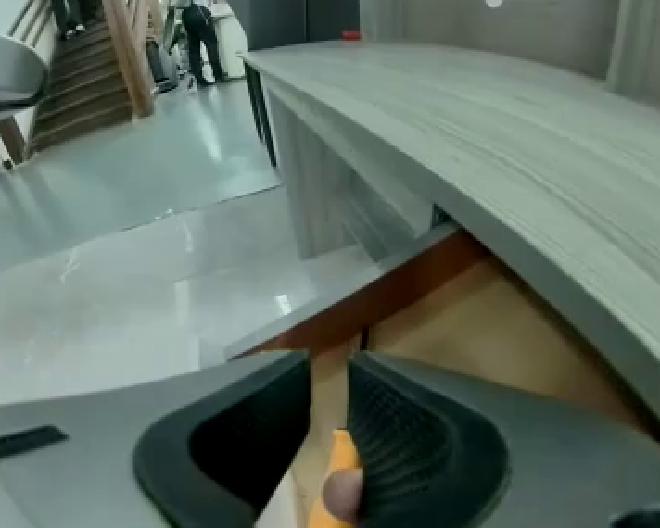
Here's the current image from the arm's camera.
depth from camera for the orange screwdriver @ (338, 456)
Roughly 16.0 centimetres.
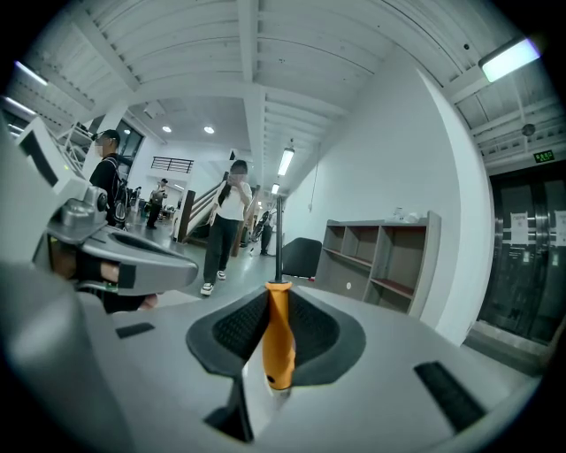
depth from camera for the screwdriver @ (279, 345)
Roughly 9.4 centimetres.
